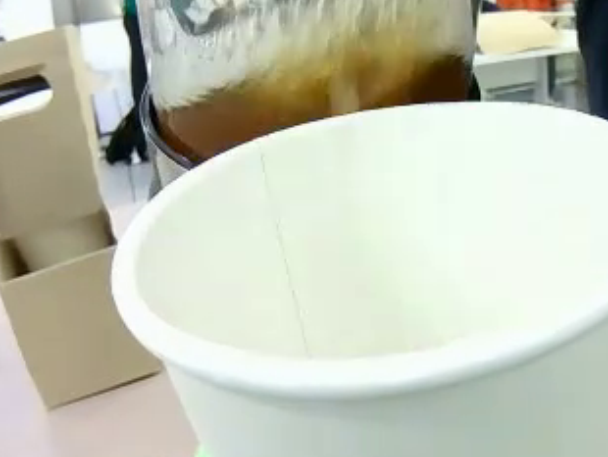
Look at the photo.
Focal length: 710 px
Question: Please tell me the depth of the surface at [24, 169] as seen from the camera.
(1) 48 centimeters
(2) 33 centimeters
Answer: 1

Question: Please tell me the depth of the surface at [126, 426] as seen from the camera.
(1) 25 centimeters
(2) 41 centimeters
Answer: 2

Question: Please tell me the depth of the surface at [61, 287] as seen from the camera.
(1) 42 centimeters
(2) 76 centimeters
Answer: 1

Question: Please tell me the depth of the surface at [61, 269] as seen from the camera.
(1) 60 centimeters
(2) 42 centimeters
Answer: 2

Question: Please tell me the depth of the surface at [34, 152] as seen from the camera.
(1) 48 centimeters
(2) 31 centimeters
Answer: 1

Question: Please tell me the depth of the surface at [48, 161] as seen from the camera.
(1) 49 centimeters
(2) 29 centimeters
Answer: 1

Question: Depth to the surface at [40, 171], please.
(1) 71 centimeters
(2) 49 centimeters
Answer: 2

